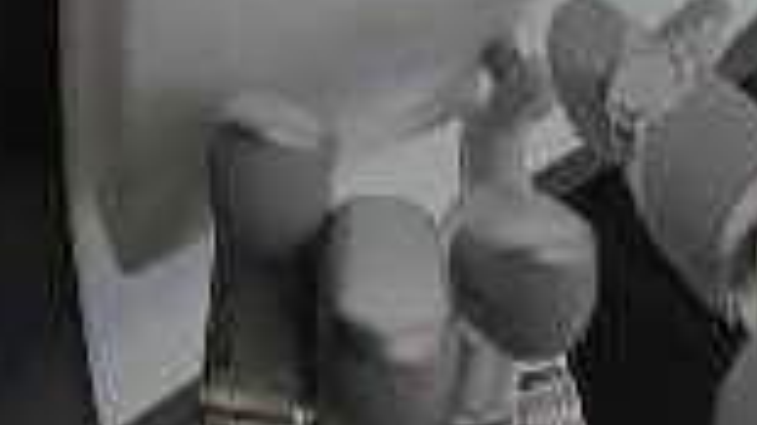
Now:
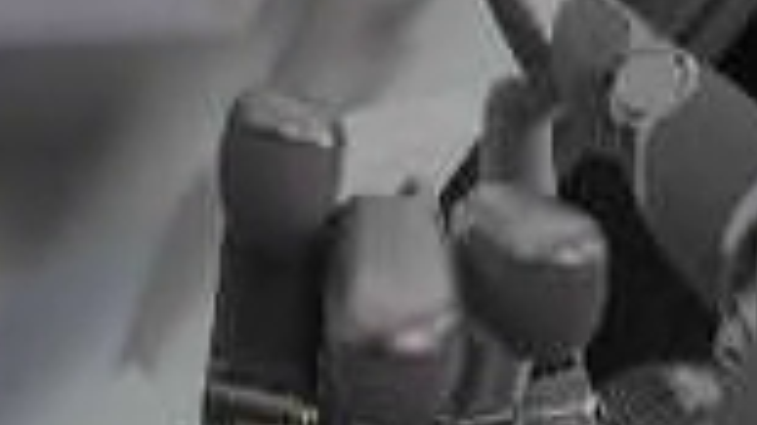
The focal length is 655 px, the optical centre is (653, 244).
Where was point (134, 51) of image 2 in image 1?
out of view
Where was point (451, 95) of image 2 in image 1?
out of view
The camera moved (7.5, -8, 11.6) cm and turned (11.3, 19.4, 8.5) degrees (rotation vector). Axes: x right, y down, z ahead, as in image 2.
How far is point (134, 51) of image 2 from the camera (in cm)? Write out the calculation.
In image 1: out of view, so can't triangulate
Depth by eye ~ 7.3 cm
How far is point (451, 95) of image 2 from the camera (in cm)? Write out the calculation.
In image 1: out of view, so can't triangulate
Depth by eye ~ 19.4 cm
